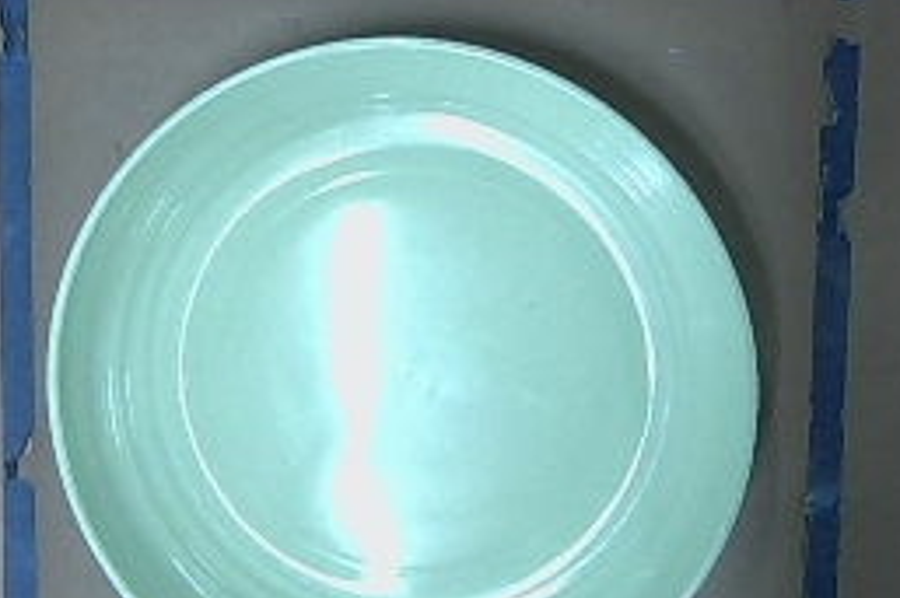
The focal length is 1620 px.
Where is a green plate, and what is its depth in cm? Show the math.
Position in the image: (400, 382)
Edges: (58, 444), (752, 329)
Size in pixels = √((752 − 58)² + (444 − 329)²) = 703 px
True size ≈ 20.7 cm
Distance from the camera = focal length × true size / size in pixels = 1620 × 20.7 / 703 = 47.7 cm
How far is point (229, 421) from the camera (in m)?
0.487
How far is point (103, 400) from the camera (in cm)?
48.1
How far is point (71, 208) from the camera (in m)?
0.485
